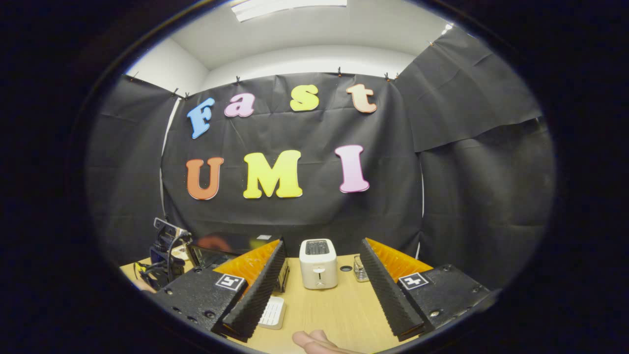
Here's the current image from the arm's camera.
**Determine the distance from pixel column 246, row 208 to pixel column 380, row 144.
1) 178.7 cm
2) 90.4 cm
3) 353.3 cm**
2)

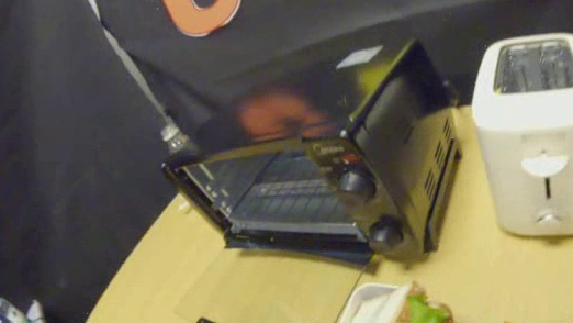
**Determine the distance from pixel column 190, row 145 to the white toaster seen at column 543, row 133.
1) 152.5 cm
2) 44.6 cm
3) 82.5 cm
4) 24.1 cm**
2)

